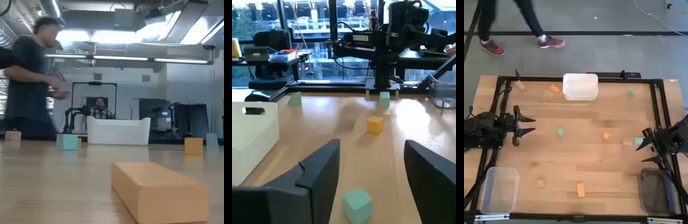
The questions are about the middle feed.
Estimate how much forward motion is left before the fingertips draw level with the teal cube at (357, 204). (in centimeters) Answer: About 10.8 centimeters
